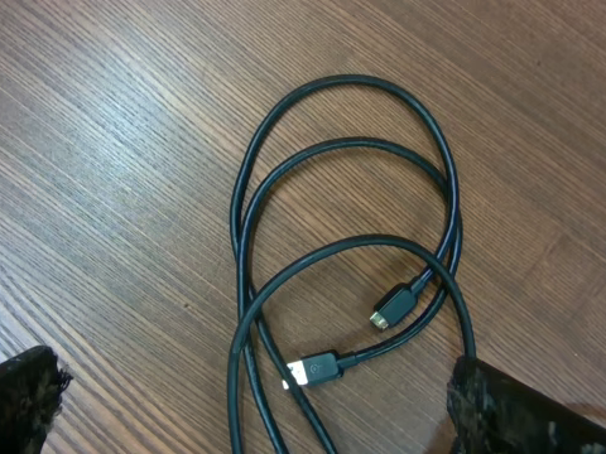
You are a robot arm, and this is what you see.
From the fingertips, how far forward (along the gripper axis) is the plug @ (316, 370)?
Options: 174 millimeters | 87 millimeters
87 millimeters
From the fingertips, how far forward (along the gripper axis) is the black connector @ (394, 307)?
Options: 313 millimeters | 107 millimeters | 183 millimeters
107 millimeters
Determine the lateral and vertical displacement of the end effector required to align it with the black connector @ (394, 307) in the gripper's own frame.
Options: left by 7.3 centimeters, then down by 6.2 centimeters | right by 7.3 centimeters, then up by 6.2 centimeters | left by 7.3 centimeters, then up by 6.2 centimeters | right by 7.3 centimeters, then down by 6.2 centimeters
right by 7.3 centimeters, then down by 6.2 centimeters
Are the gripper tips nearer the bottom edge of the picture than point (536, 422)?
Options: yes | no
no
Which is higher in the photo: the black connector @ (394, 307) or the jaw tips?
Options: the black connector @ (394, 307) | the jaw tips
the black connector @ (394, 307)
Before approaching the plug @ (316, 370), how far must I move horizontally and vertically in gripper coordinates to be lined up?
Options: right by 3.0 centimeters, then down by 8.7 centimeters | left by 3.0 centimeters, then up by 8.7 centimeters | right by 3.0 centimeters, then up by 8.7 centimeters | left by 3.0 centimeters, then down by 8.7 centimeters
right by 3.0 centimeters, then down by 8.7 centimeters
